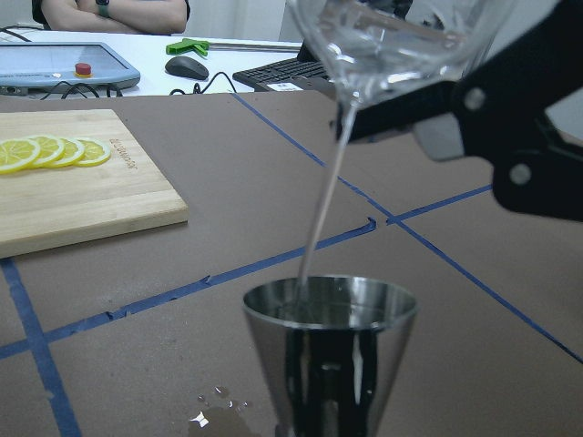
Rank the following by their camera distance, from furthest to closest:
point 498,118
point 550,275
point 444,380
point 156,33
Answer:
point 156,33
point 550,275
point 444,380
point 498,118

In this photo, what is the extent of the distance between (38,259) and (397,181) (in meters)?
0.460

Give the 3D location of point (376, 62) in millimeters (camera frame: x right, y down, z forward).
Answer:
(28, -53, 141)

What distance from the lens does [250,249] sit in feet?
1.372

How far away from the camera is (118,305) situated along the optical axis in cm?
32.8

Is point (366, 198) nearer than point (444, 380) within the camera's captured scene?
No

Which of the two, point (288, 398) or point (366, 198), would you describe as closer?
point (288, 398)

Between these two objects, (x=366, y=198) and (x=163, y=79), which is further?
(x=163, y=79)

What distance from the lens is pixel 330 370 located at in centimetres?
10.4

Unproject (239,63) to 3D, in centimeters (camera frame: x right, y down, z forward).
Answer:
(-15.6, -46.5, 124.9)

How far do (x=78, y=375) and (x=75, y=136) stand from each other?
306mm

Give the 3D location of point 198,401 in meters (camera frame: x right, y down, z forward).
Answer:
(-0.062, 0.119, 0.279)

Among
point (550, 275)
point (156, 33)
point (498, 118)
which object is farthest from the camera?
point (156, 33)

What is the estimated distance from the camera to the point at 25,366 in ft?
0.893

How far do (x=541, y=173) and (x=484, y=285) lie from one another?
36.3 cm

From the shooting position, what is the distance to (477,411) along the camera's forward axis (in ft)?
1.060

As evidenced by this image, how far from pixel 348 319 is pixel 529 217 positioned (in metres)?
0.593

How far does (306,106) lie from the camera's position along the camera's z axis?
79.0 centimetres

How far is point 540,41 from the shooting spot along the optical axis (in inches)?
4.59

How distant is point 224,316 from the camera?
343 millimetres

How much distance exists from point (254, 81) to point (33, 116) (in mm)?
678

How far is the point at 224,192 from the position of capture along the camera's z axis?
19.34 inches

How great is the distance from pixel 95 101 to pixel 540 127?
0.611 m
